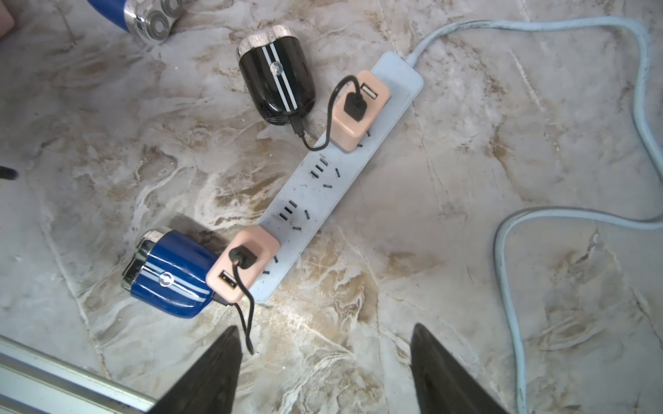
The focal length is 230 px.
- Find the depth of the spot at pixel (527, 242). Answer in mm. Number only.
= 231
- Camera-to-spot at pixel (363, 258) range, in mm? Number only.
= 221
- please estimate depth for the spot at pixel (600, 208)
Answer in mm. Number only.
= 237
